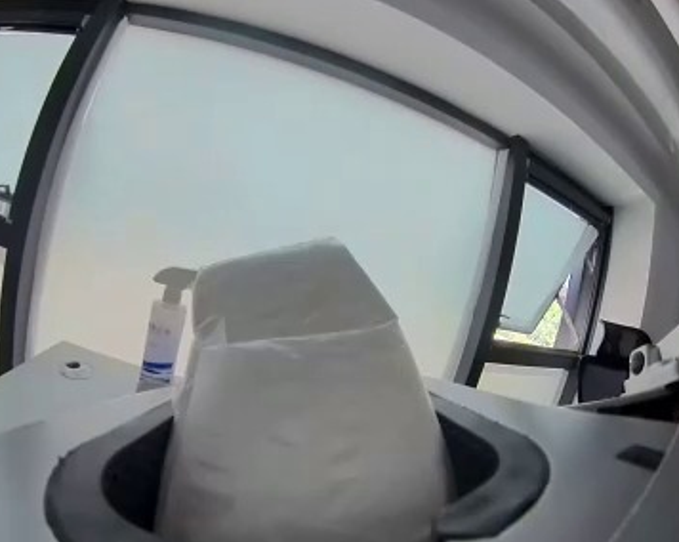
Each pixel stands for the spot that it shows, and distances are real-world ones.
Can you estimate how far the spot at (399, 147) is from the spot at (321, 23)?
Answer:
49.9 cm
Is the separation between the spot at (462, 294) and the camera under 300 cm?
Answer:
yes
Measure the straight-line distance from the spot at (84, 134) to the spot at (52, 306).
Answer:
59.4 cm
what depth is the spot at (84, 134) at
Answer:
66.3 cm
which one is more distant the spot at (321, 23) or the spot at (399, 147)
Answer:
the spot at (399, 147)
Where along the depth axis is the spot at (176, 10), counting from the camera?
Answer:
62.4 cm
